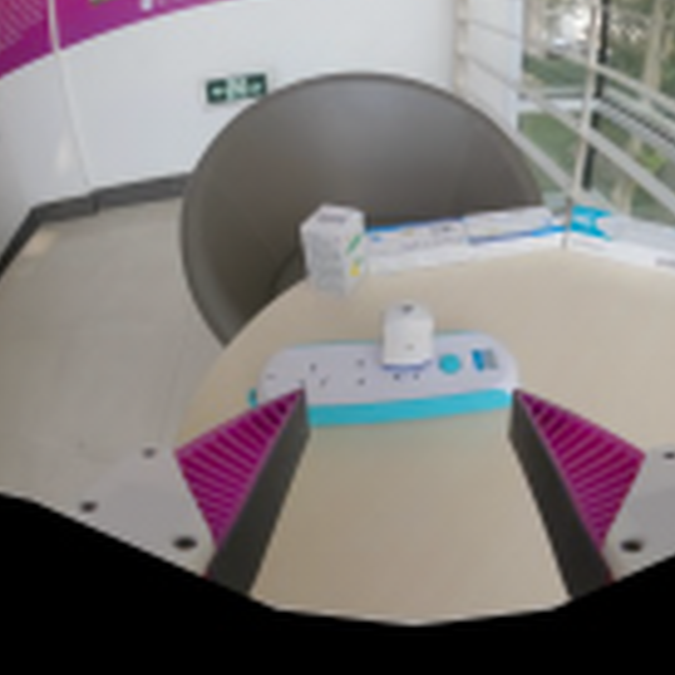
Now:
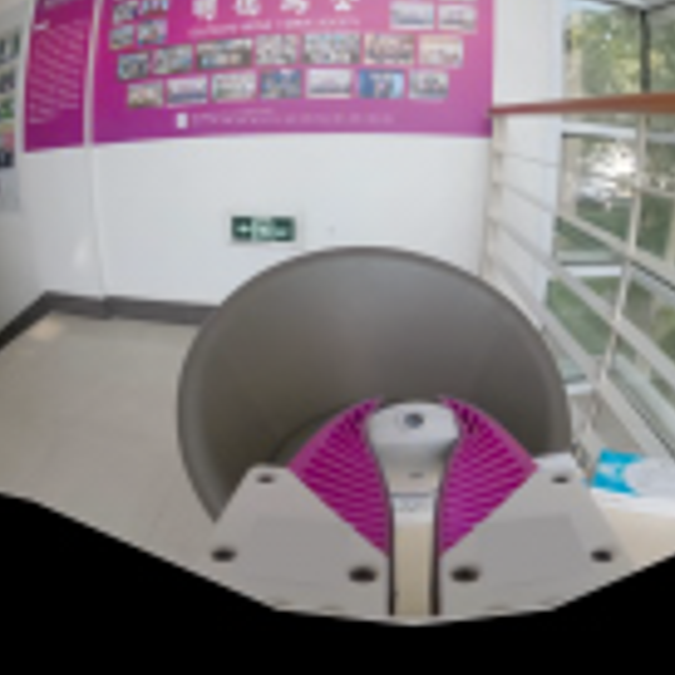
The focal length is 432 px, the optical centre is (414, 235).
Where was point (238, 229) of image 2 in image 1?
[213, 92]
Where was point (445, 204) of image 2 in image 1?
[413, 43]
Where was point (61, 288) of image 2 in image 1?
[47, 198]
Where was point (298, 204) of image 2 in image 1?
[268, 60]
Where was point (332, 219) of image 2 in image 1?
[303, 68]
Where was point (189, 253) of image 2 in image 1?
[167, 127]
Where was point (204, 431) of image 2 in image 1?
[210, 262]
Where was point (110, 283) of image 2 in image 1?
[94, 176]
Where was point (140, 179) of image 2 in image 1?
[111, 68]
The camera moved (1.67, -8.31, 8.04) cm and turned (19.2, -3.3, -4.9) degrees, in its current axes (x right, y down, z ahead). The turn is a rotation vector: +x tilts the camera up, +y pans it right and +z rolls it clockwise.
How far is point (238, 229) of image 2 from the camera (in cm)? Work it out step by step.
Same point in image 1: (213, 92)
Lens distortion: too large to triangulate
Depth by eye ≈ 212.9 cm
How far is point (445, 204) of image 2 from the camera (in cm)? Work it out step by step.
Same point in image 1: (413, 43)
Lens distortion: too large to triangulate
Depth by eye ≈ 218.9 cm
